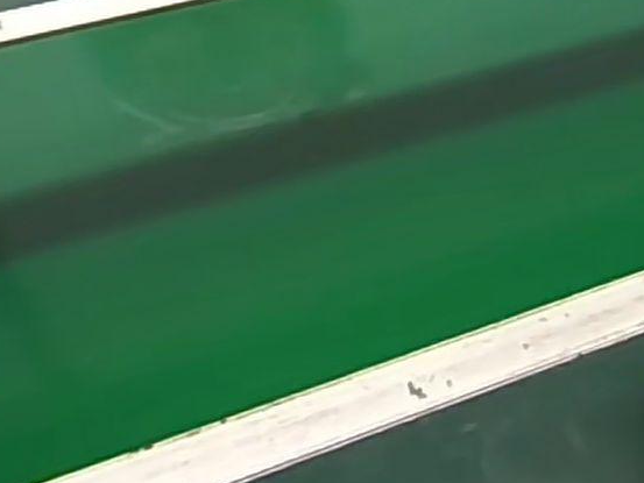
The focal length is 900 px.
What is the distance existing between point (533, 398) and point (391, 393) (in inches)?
3.25

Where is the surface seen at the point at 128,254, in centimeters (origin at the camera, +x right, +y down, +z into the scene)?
(-20.7, 1.5, 113.7)

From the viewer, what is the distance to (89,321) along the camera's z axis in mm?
1120

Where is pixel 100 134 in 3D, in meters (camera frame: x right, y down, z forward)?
(-0.221, -0.115, 1.062)

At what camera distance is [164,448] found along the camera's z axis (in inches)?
21.33

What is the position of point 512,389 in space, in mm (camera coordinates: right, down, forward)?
(113, 87, 521)

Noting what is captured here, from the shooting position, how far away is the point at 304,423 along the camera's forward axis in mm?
529

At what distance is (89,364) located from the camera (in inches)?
44.14

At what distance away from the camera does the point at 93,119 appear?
105.3cm

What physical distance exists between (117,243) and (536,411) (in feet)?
2.331

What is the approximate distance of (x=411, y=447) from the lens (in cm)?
50.7

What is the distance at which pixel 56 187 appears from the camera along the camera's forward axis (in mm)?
1059

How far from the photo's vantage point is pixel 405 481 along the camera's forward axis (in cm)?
49.4

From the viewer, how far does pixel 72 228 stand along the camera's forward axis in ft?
3.570
